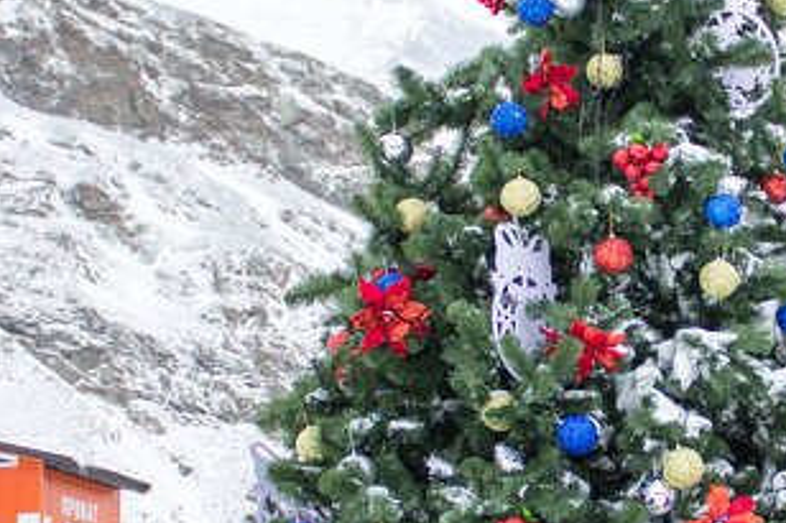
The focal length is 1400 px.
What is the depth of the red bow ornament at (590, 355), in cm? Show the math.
Edges: (543, 351), (628, 351)
Actual size ≈ 25.5 cm
Apparent size = 628 − 543 = 85 px
Distance = focal length × actual size / apparent size = 1400 × 25.5 / 85 = 420.0 cm
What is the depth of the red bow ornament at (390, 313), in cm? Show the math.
Edges: (396, 270), (396, 355)
Actual size ≈ 26.9 cm
Apparent size = 355 − 270 = 85 px
Distance = focal length × actual size / apparent size = 1400 × 26.9 / 85 = 443.1 cm
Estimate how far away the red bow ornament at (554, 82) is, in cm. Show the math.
Edges: (529, 70), (579, 104)
Actual size ≈ 19.9 cm
Apparent size = √((579 − 529)² + (104 − 70)²) = 60 px
Distance = focal length × actual size / apparent size = 1400 × 19.9 / 60 = 464.3 cm
